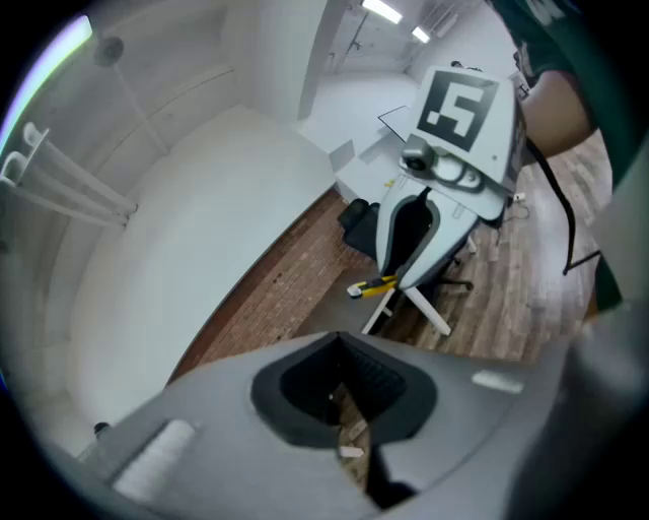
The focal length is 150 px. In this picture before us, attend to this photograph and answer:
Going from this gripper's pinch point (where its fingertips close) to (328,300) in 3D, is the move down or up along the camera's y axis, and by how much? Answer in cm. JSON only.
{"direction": "down", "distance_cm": 30.6}

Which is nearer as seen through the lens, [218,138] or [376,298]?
[376,298]

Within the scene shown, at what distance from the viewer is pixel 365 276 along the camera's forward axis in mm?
1033

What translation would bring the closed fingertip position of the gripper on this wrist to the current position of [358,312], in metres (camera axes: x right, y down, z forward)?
(0.150, 0.237, 0.670)

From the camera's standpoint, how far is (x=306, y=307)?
4.535ft

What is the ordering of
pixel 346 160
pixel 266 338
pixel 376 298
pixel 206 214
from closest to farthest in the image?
pixel 376 298 < pixel 206 214 < pixel 266 338 < pixel 346 160

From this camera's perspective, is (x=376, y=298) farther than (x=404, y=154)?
Yes

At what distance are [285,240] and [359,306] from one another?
92.3 cm

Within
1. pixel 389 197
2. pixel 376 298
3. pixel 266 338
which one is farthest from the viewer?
pixel 266 338

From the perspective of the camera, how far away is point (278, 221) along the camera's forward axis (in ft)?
4.106

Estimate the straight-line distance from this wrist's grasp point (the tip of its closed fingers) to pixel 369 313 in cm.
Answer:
64.7

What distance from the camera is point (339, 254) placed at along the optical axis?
1.532 meters

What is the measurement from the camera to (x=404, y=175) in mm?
139

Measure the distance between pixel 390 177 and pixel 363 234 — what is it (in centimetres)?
107.8

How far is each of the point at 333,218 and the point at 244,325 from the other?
133.5 centimetres

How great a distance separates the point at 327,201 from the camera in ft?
5.114

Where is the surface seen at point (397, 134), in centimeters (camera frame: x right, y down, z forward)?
(90.0, -162.9, 160.0)

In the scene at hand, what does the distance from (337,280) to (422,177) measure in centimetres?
134.6

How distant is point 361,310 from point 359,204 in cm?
96.3

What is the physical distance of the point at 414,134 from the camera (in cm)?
9.3

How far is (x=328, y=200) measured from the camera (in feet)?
5.126

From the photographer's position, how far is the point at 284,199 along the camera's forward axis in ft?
4.191

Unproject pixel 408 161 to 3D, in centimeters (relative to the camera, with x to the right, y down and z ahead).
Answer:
(6.7, -8.1, 10.9)

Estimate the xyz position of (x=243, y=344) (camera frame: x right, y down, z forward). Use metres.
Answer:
(-0.773, 0.794, 1.178)

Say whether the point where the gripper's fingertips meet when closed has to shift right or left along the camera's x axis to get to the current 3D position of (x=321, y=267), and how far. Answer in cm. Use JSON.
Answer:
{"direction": "left", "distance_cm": 7.4}

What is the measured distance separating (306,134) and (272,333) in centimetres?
186.7

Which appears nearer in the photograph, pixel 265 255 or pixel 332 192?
pixel 265 255
